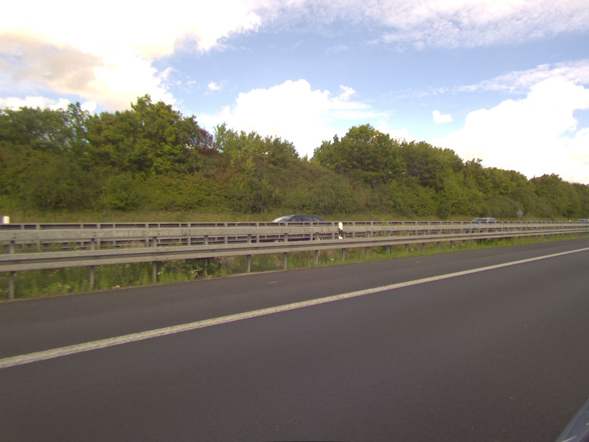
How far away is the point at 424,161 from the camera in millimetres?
57751

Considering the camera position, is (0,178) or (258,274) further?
(0,178)

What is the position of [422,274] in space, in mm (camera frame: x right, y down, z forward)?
(3372, 1341, 9471)

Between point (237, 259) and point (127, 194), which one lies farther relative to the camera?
point (127, 194)

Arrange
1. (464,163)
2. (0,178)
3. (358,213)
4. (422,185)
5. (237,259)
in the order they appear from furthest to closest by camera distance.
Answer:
1. (464,163)
2. (422,185)
3. (358,213)
4. (0,178)
5. (237,259)

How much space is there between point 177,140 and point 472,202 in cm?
5078

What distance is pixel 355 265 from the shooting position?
36.4 feet

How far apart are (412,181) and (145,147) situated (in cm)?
3869

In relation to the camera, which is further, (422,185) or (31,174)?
(422,185)

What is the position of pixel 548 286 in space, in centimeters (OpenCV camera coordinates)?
(547, 136, 768)

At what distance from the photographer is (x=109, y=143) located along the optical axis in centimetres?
3580

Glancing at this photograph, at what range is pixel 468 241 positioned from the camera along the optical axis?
19058 mm

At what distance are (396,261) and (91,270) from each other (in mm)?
8875

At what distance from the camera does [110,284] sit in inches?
326

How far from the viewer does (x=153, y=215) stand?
33.6 m

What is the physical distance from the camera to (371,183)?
5302 cm

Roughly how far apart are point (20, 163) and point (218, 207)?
1659 centimetres

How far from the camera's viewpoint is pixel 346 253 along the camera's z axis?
594 inches

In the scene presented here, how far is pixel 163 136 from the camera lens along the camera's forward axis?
37.2 m

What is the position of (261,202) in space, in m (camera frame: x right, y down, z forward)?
(-3.46, -1.85, 38.97)

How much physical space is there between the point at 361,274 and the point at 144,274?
534 centimetres

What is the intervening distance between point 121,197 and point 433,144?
62.2 m

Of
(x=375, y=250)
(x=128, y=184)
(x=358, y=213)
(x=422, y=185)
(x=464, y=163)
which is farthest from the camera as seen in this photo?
(x=464, y=163)
